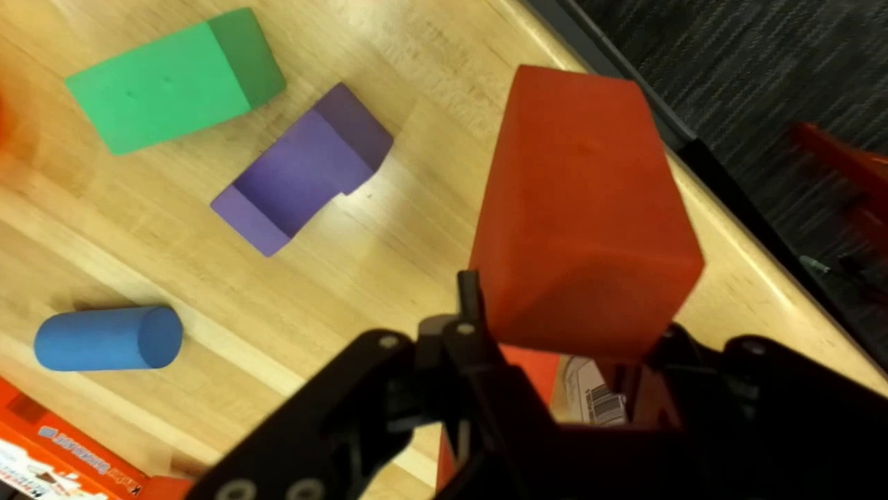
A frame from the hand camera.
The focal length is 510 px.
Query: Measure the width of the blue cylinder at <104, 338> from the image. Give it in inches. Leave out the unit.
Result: 1.5
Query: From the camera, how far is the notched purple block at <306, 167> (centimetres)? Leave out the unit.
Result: 22.0
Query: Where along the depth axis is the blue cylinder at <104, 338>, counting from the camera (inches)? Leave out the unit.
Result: 11.6
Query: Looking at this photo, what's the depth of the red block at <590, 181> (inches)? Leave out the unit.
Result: 4.3
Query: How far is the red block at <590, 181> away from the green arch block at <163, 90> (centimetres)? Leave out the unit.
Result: 18.1
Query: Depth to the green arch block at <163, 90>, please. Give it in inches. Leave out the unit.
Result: 8.1
